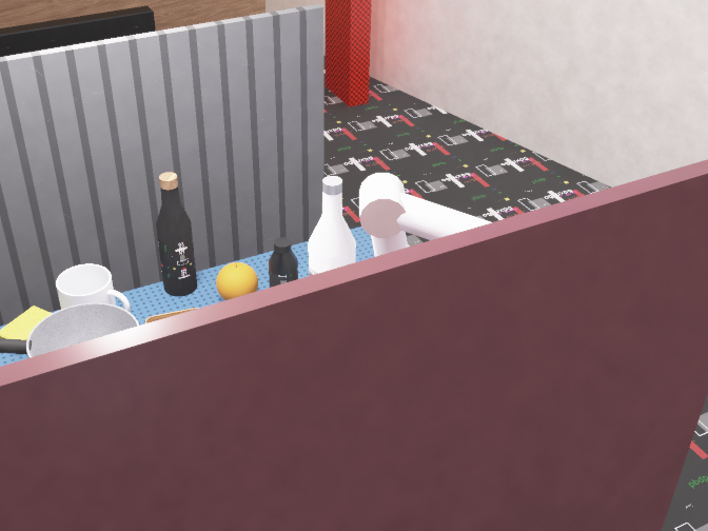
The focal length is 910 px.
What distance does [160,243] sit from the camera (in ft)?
5.174

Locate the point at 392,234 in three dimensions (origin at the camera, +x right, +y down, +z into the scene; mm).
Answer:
(49, -40, 1160)

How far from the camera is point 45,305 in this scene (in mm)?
1819

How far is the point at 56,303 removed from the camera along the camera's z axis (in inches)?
72.01

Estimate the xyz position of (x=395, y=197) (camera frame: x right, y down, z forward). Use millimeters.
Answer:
(52, -85, 1139)

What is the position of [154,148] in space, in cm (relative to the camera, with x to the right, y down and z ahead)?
(-38.4, -22.6, 174.7)

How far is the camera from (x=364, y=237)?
179.8 centimetres

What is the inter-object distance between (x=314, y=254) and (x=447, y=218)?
1.158 ft

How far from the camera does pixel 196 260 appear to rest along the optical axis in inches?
76.30

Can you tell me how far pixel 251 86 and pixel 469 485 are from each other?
1.057m

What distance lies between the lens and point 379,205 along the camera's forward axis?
113.5 cm

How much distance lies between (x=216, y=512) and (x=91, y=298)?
79.9 cm

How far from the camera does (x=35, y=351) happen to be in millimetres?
1412

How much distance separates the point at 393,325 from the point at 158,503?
0.242 meters

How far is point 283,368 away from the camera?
729 millimetres

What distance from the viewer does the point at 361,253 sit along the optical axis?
1754mm

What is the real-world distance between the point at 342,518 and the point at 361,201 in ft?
1.402

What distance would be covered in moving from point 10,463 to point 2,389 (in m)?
0.069
